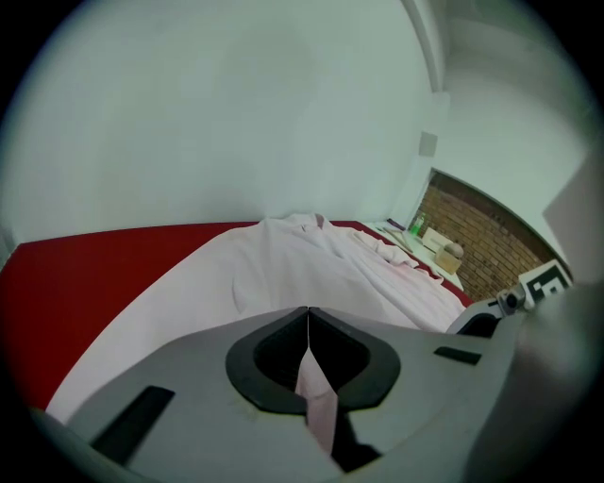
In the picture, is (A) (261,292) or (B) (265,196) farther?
(B) (265,196)

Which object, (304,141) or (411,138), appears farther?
(411,138)

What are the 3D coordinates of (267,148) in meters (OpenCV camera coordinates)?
(-0.083, -0.197, 0.274)

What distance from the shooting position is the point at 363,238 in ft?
1.441

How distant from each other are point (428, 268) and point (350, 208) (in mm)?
430

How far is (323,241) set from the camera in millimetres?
349

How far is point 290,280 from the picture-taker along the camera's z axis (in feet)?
0.611

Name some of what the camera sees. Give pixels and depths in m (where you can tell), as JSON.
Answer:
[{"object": "robe", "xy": [311, 269], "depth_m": 0.226}, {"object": "pink cloth", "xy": [316, 397]}]

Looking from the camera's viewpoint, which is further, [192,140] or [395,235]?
[395,235]

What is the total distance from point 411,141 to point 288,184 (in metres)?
1.091

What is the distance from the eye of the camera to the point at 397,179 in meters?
0.913

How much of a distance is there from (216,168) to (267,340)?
0.292m

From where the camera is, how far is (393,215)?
1.204m

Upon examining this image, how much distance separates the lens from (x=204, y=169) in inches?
8.46

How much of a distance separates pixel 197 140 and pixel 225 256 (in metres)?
0.209

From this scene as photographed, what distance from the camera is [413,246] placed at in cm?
68.4

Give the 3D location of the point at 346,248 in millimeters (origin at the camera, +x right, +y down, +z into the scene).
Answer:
(107, 24, 364)

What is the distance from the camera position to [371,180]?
2.119 feet
